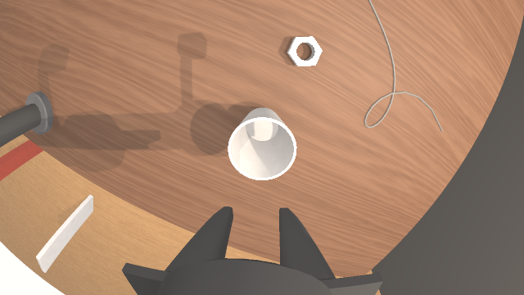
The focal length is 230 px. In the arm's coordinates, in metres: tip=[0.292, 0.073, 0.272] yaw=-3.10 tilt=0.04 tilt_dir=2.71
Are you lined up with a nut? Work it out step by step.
Nut: at (313, 48)
Going straight down, the gripper lands at: (259, 121)
Offset right in the image ≈ 0.072 m
Offset up in the image ≈ 0.104 m
Image right, in the arm's axes = (cos(yaw), sin(yaw)) = (cos(-3.10), sin(-3.10)) = (-0.999, -0.042)
Image up, in the arm's axes = (-sin(yaw), cos(yaw)) = (0.042, -0.999)
Move = offset right * image right + offset up * image up = 0.072 * (-0.999, -0.042) + 0.104 * (0.042, -0.999) = (-0.068, -0.107) m
Goal = tip + move = (0.292, 0.073) + (-0.068, -0.107) = (0.224, -0.034) m
Length of the move = sqrt((-0.068)^2 + (-0.107)^2) = 0.127 m
Lined up (within 0.02 m)? 0.127 >= 0.02, so no
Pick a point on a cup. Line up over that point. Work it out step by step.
Cup: at (262, 146)
Going straight down, the gripper lands at: (259, 121)
Offset right in the image ≈ 0.004 m
Offset up in the image ≈ -0.033 m
Image right, in the arm's axes = (cos(yaw), sin(yaw)) = (cos(-3.10), sin(-3.10)) = (-0.999, -0.042)
Image up, in the arm's axes = (-sin(yaw), cos(yaw)) = (0.042, -0.999)
Move = offset right * image right + offset up * image up = 0.004 * (-0.999, -0.042) + (-0.033) * (0.042, -0.999) = (-0.005, 0.033) m
Goal = tip + move = (0.292, 0.073) + (-0.005, 0.033) = (0.287, 0.106) m
Length of the move = sqrt((-0.005)^2 + 0.033^2) = 0.033 m
Lined up to begin with (within 0.02 m)? 0.033 >= 0.02, so no
